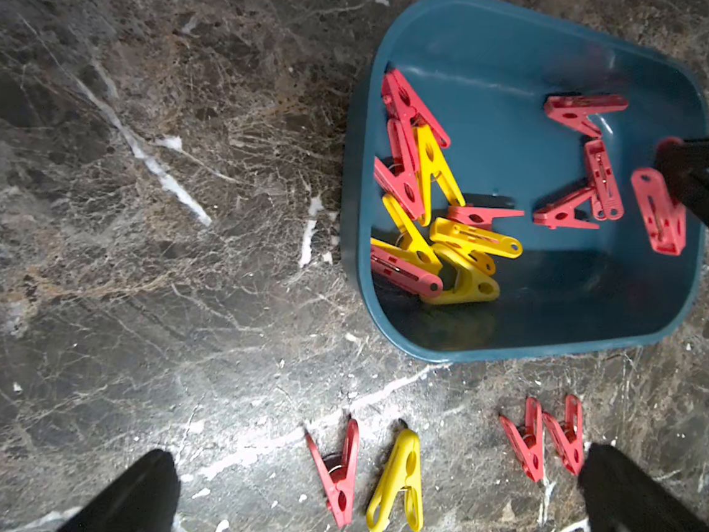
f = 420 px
[request] For 'the gripper does not have the red peg located at 565,434 on its ___ side' to be inaccurate in the camera view, which word goes in the blank, right or left?
[reply] right
[request] Which of the red clothespin located at 341,478 or the red peg located at 565,434 does not have the other one to its right, from the camera's view?
[reply] the red peg
